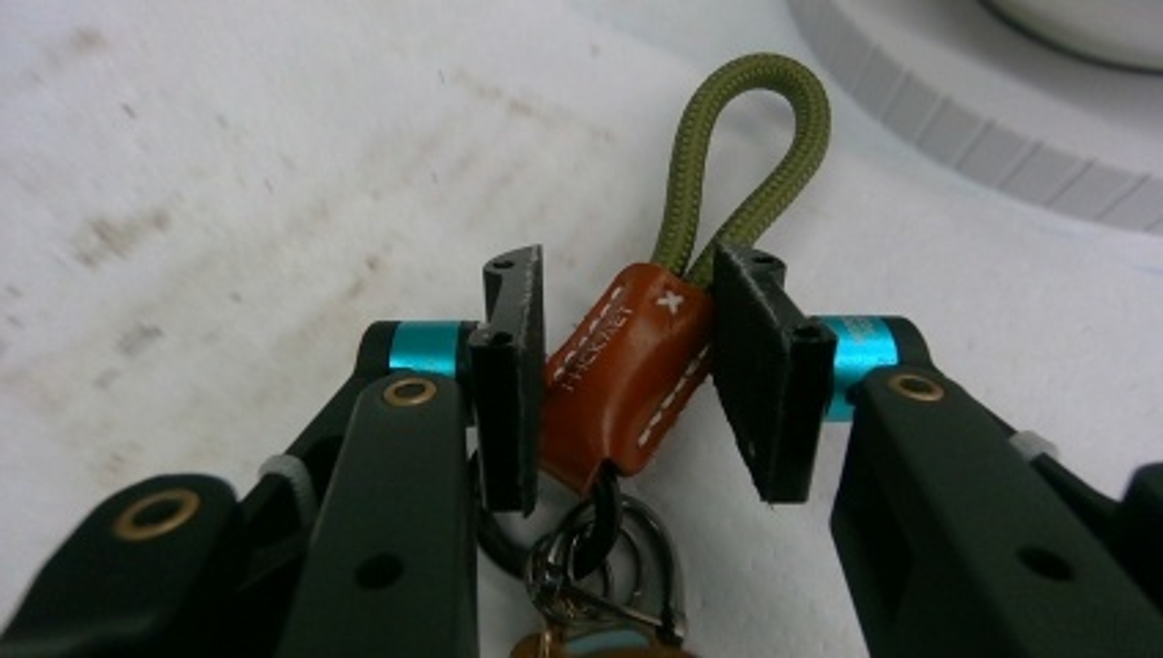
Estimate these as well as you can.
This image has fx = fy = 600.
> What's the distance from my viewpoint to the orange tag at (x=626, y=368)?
~3.7 in
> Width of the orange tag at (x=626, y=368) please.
~0.9 in
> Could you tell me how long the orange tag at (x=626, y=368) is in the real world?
~1.5 in
